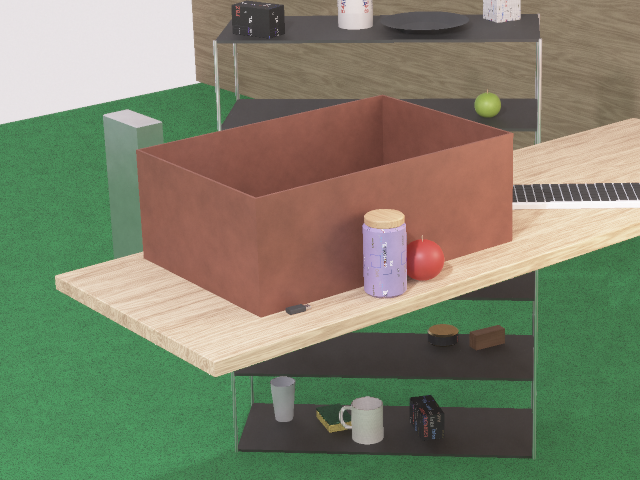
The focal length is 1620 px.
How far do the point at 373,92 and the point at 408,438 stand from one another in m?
3.016

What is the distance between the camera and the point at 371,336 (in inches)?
176.82

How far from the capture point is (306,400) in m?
4.654

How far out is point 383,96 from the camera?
134.05 inches

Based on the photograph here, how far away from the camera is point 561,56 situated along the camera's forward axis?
621.6 cm

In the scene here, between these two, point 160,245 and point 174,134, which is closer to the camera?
point 160,245

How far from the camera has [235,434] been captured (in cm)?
434.3

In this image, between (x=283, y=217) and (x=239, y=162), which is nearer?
(x=283, y=217)

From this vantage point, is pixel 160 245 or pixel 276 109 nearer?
pixel 160 245

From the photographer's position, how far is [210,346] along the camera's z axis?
8.982ft

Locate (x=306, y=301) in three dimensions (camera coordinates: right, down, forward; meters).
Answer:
(-0.024, 0.110, 2.905)

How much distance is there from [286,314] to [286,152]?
1.744 feet

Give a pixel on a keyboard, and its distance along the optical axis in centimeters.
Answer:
[576,196], 337.8 centimeters

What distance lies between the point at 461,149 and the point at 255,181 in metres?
0.458

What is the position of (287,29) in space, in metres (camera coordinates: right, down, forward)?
(-0.082, -0.530, 4.083)

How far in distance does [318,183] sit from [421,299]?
0.292 meters

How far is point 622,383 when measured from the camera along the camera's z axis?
4.696 metres

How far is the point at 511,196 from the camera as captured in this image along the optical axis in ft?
10.335
